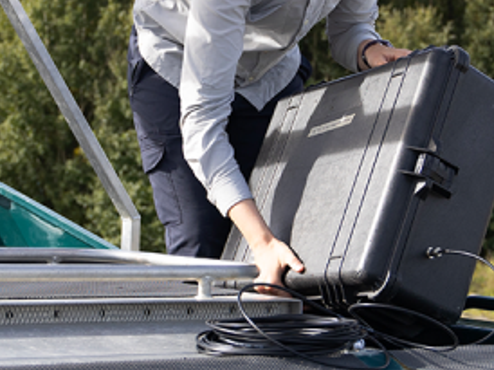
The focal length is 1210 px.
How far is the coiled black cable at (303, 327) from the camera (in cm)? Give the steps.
Edge pixels: (196, 337), (386, 355)
Physical size: about 33.2 cm
Apparent size = sqrt((386 - 196)^2 + (355 - 337)^2) = 191 px
Depth = focal length * physical size / apparent size = 1210 * 33.2 / 191 = 210.3 cm
